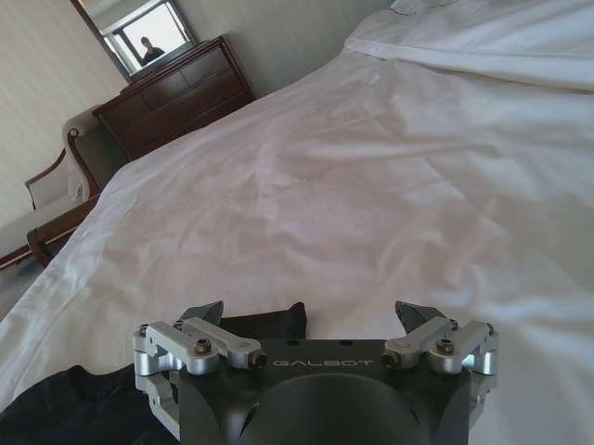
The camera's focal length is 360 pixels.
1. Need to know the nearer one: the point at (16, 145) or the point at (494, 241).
the point at (494, 241)
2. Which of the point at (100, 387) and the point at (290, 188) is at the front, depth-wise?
the point at (100, 387)
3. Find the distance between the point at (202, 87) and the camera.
around 9.2 ft
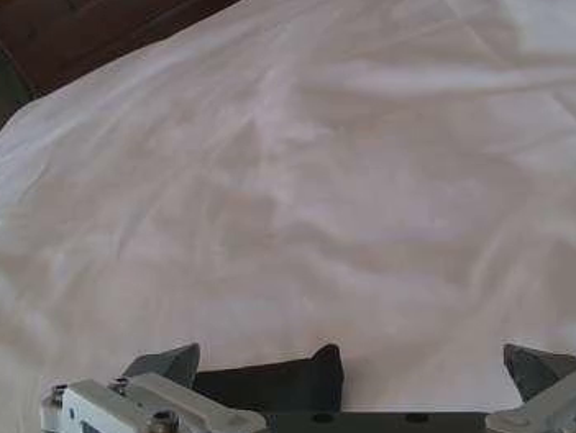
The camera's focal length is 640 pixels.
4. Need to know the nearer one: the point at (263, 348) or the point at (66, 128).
the point at (263, 348)
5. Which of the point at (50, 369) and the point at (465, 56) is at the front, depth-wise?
the point at (50, 369)
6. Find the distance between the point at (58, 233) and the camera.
around 2.5 ft
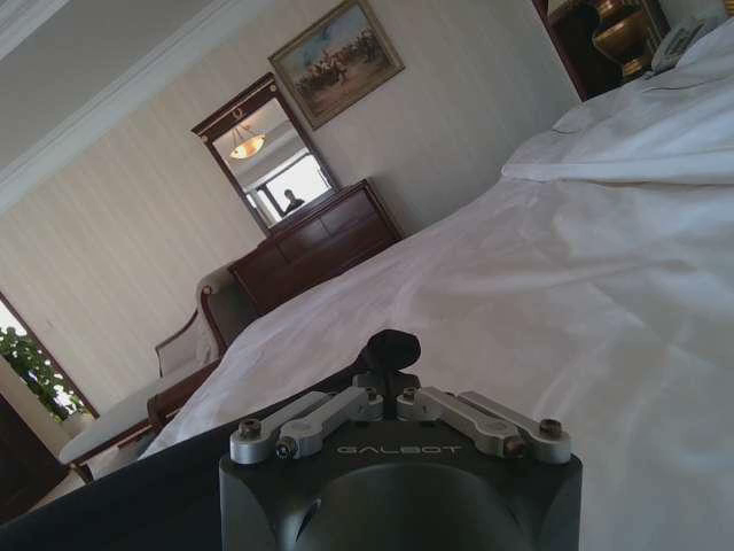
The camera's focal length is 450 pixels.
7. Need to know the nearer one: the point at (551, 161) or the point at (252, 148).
the point at (551, 161)
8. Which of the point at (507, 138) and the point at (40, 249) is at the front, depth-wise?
the point at (507, 138)
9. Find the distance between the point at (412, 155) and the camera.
around 11.1 ft
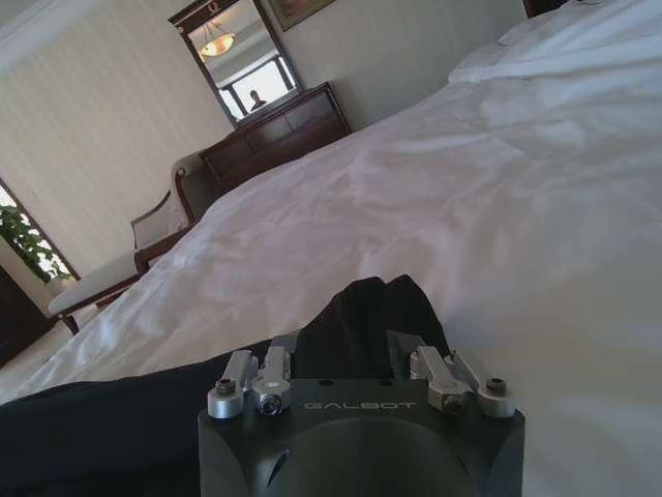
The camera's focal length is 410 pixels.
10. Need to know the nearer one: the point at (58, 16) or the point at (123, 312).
the point at (123, 312)
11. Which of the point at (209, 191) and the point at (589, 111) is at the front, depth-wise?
the point at (589, 111)
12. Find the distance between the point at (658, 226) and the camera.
around 0.9 ft
